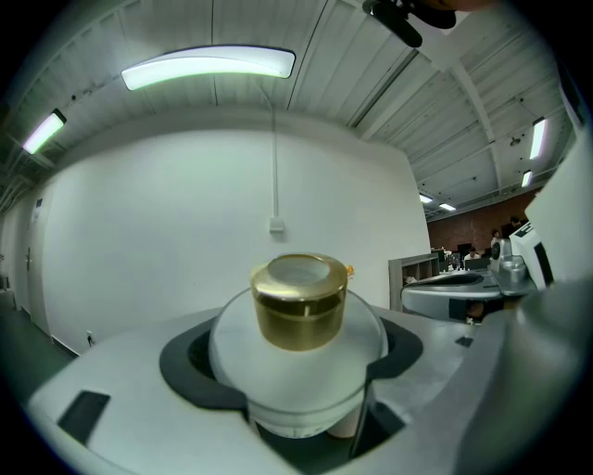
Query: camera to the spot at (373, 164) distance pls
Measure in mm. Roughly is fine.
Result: 1303 millimeters
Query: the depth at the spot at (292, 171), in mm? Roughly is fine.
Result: 1005 millimeters
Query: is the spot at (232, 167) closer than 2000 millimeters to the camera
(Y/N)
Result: Y
